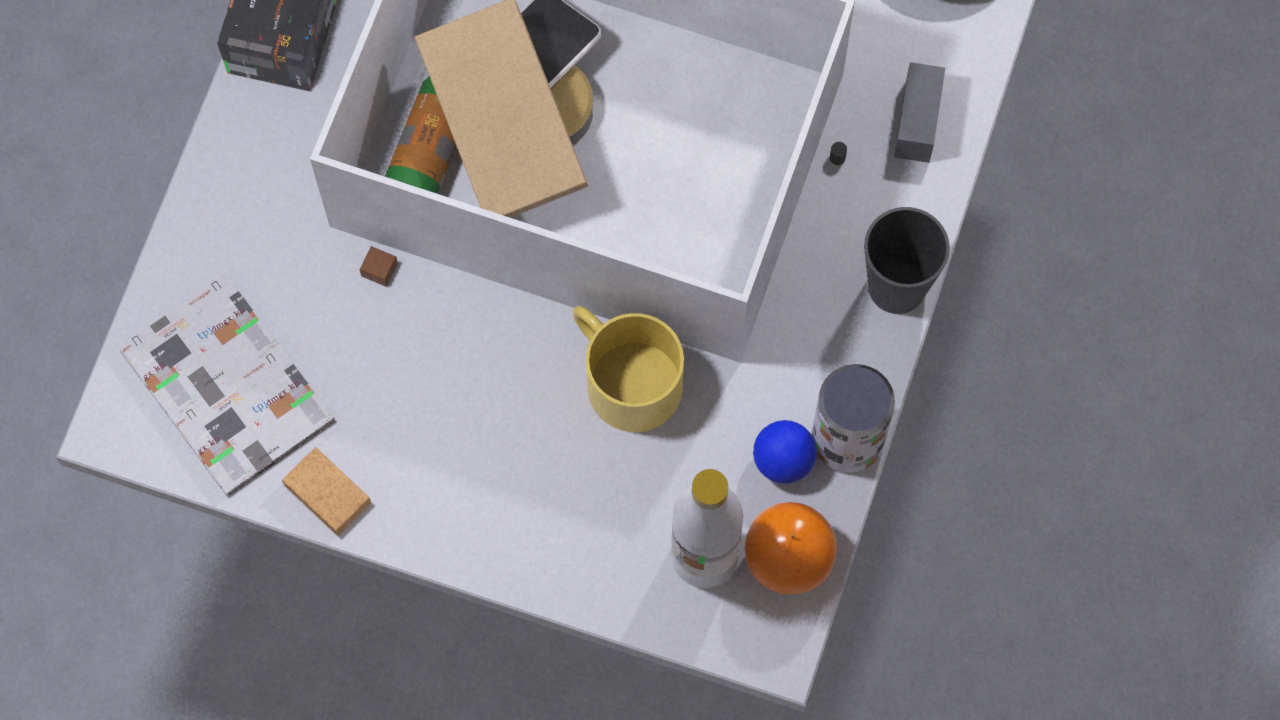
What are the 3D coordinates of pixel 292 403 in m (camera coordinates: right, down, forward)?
(-0.313, 0.039, 2.675)

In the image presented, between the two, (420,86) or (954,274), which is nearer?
(420,86)

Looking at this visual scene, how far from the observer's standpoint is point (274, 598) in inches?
135.08

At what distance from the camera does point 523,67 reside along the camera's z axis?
2.668 metres

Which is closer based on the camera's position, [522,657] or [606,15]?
[606,15]

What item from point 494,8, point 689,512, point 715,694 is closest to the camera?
point 689,512

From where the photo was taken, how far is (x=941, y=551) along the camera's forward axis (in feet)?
11.307

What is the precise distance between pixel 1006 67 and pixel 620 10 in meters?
0.367

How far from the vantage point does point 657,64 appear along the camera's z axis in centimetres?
278.6

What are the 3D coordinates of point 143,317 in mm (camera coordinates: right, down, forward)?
(-453, -39, 2713)

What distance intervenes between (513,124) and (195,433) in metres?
0.398

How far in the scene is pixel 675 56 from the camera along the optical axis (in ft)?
9.147

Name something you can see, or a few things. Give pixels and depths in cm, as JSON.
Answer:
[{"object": "book", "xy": [226, 385], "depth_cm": 268.1}, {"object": "can", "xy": [852, 417], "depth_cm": 255.6}]

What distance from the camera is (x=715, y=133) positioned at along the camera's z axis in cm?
276.4

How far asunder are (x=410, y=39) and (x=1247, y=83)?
4.170 ft

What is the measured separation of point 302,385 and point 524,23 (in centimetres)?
38.4

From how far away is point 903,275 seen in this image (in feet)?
8.924

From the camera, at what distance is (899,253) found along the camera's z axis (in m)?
2.710
